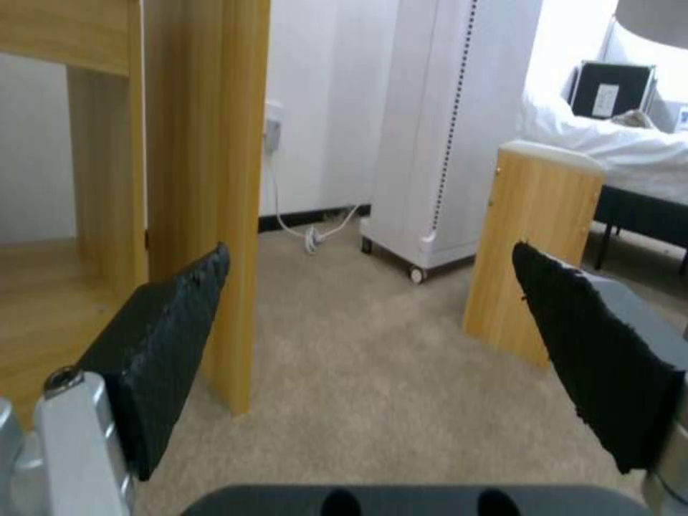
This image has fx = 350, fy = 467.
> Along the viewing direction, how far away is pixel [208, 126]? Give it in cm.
It's 55.9 centimeters away.
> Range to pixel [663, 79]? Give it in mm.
The camera is 4356 millimeters from pixel [663, 79].
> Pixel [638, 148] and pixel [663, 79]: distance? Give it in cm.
381.3 centimeters or so.
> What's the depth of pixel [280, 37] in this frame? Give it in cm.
Looks like 125.3 centimeters.
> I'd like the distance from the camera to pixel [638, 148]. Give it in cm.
That's 177.5 centimeters.
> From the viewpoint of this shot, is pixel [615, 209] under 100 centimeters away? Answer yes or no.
No
